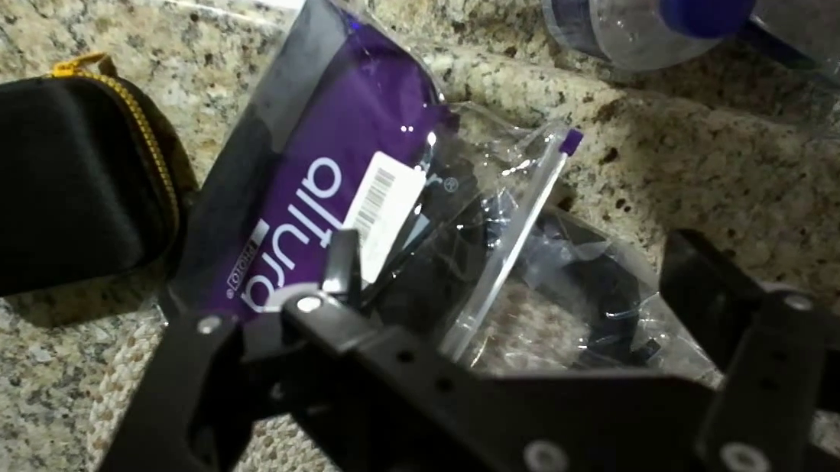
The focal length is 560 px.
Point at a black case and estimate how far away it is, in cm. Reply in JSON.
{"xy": [34, 181], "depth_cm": 24.8}
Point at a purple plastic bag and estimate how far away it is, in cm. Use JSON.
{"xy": [370, 101], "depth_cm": 23.2}
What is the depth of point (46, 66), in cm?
28.4
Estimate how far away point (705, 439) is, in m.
0.074
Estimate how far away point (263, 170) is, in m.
0.260
